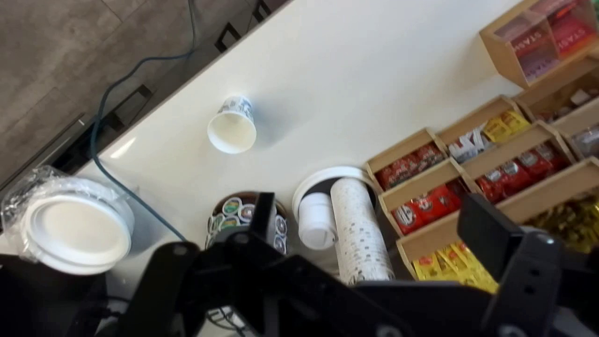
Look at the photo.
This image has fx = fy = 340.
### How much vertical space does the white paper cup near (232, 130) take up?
It stands 11.4 centimeters high.

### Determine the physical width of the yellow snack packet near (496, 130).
About 5.4 centimeters, judging by the image.

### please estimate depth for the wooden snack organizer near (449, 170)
Approximately 65.4 centimeters.

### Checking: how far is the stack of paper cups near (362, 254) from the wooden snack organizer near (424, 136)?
Around 30.8 centimeters, point to point.

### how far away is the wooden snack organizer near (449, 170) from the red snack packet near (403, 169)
Approximately 11.1 centimeters.

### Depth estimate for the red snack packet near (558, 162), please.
Its depth is about 60.5 centimeters.

